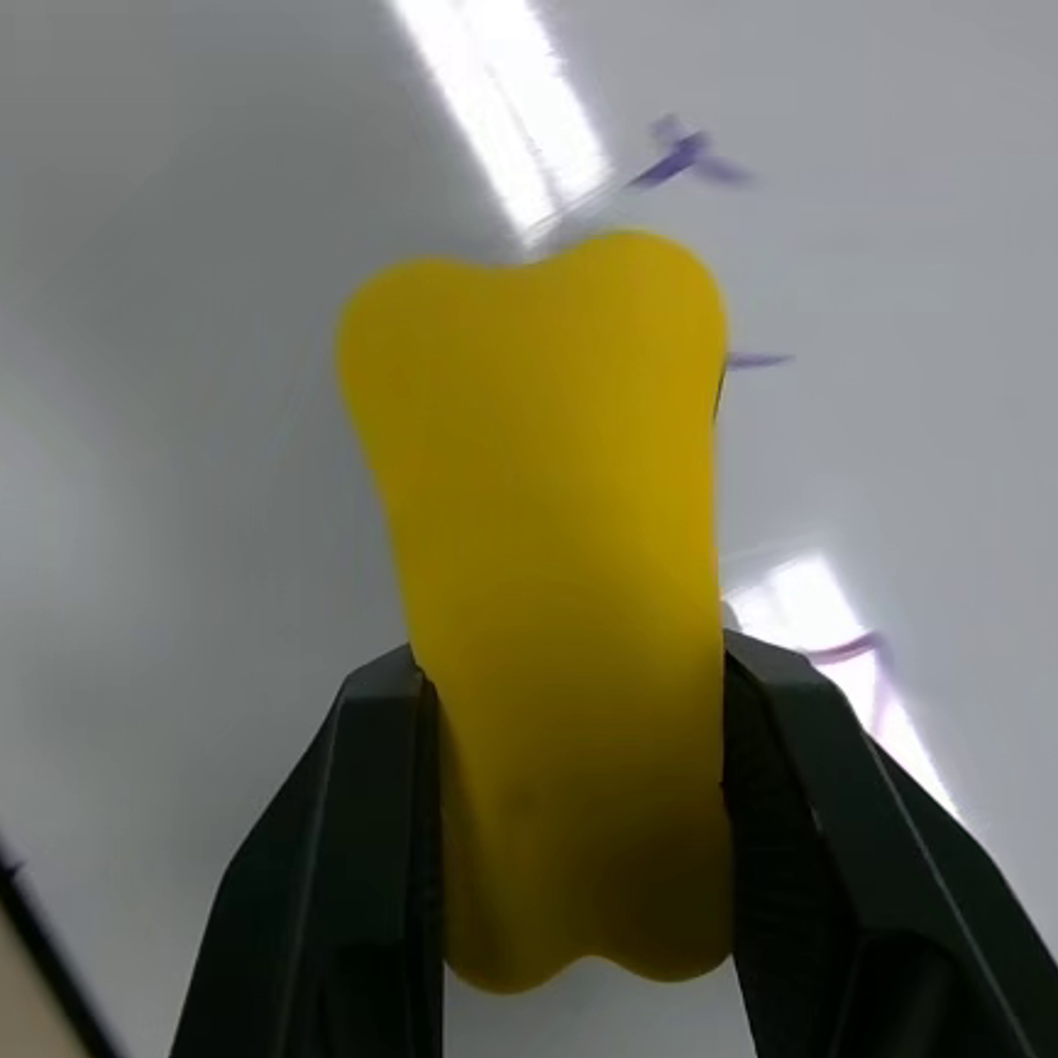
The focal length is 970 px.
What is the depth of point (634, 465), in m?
0.080
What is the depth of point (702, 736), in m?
0.080
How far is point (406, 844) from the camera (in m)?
0.065
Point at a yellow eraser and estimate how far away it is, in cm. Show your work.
Position in the image: (529, 401)
Edge pixels: (527, 264), (577, 956)
Size in pixels = √((577 − 527)² + (956 − 264)²) = 694 px
True size ≈ 5.9 cm
Distance from the camera = focal length × true size / size in pixels = 970 × 5.9 / 694 = 8.2 cm
